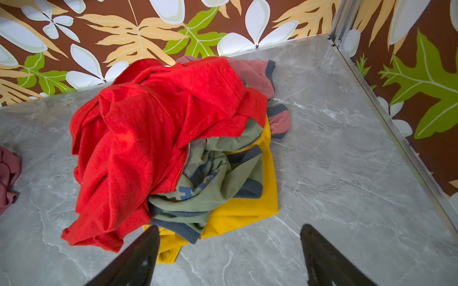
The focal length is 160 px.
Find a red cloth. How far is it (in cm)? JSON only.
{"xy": [163, 106], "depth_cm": 17.0}
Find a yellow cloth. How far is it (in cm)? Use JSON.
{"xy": [240, 211], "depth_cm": 24.3}
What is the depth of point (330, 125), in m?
0.307
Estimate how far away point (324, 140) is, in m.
0.296
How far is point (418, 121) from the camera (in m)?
0.289
